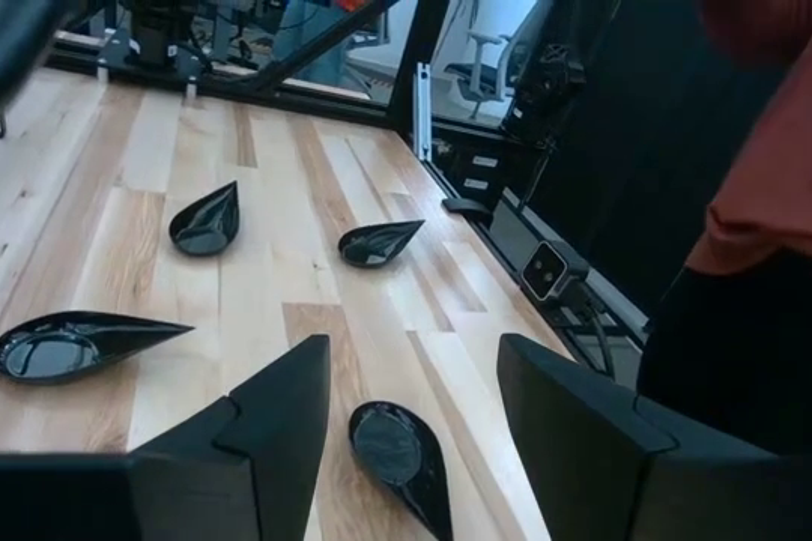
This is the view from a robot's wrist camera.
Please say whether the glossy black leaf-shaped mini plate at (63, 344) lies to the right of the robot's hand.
No
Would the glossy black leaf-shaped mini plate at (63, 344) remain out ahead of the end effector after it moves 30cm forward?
No
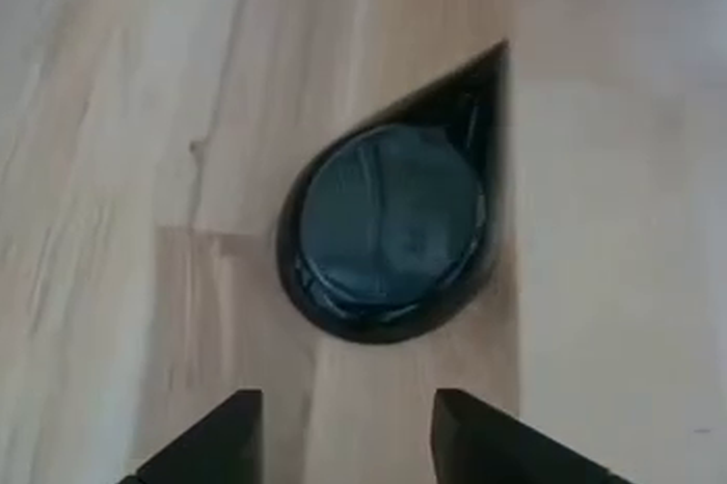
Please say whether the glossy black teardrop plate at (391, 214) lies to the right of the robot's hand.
Yes
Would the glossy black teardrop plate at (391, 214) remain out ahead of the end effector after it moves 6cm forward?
No
